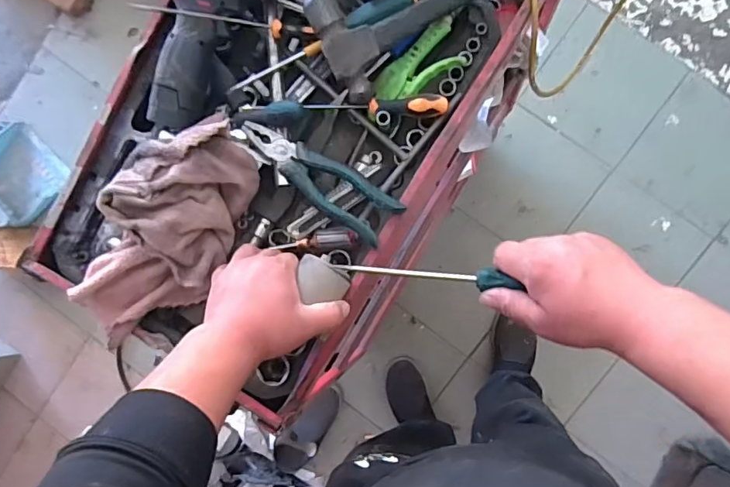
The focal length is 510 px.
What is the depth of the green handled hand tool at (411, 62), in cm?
57.1
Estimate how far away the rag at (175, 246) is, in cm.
58.9
